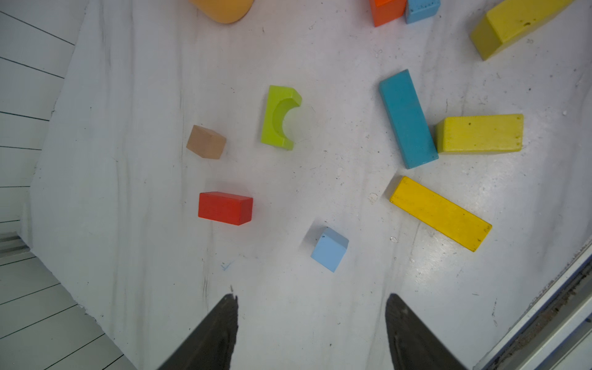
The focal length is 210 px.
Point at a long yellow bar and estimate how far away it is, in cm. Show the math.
Pixel: (440, 213)
Edges: (432, 227), (448, 200)
Size in the image = sqrt((448 - 432)^2 + (227 - 200)^2) = 31 px
Real size ≈ 3.0 cm
Depth = focal length * real size / size in the image = 210 * 3.0 / 31 = 20.3 cm
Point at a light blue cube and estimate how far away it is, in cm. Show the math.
Pixel: (330, 249)
Edges: (317, 242), (343, 256)
Size in the image = sqrt((343 - 317)^2 + (256 - 242)^2) = 30 px
Real size ≈ 3.0 cm
Depth = focal length * real size / size in the image = 210 * 3.0 / 30 = 21.0 cm
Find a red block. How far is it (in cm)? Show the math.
Pixel: (225, 207)
Edges: (199, 204), (251, 212)
Size in the image = sqrt((251 - 199)^2 + (212 - 204)^2) = 53 px
Real size ≈ 6.5 cm
Depth = focal length * real size / size in the image = 210 * 6.5 / 53 = 25.8 cm
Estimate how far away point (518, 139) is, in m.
0.174
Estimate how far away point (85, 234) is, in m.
0.349
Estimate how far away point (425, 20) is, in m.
0.211
